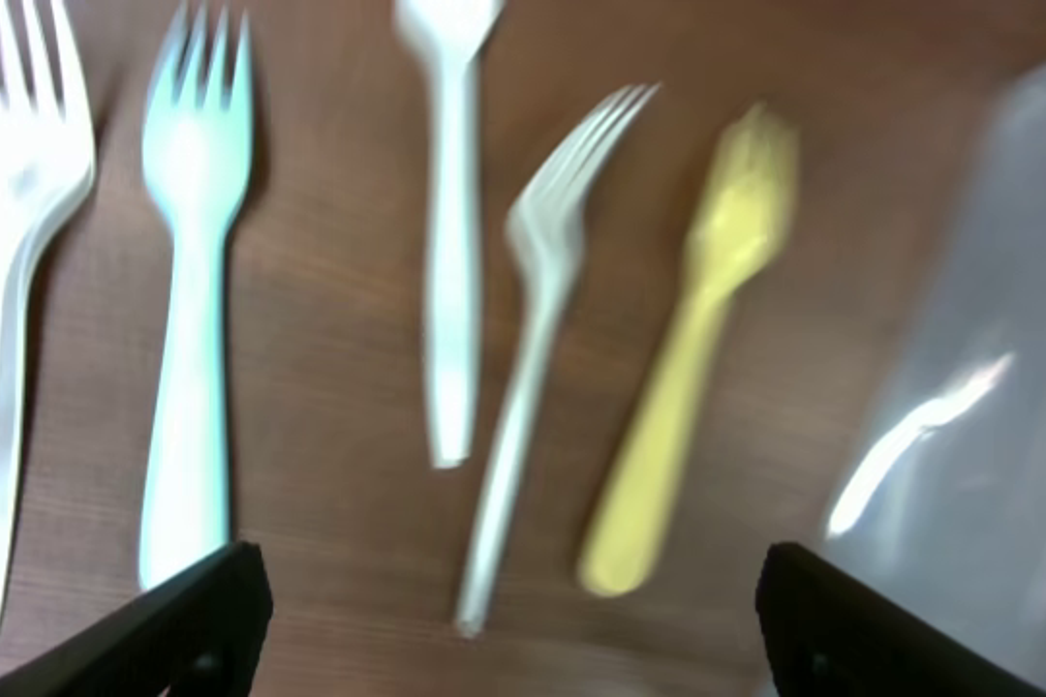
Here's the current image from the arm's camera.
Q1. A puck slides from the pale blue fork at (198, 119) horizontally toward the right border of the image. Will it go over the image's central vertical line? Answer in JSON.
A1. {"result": "yes"}

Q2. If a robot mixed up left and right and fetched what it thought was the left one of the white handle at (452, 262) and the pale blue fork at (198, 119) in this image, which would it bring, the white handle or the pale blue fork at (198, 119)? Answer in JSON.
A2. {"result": "the white handle"}

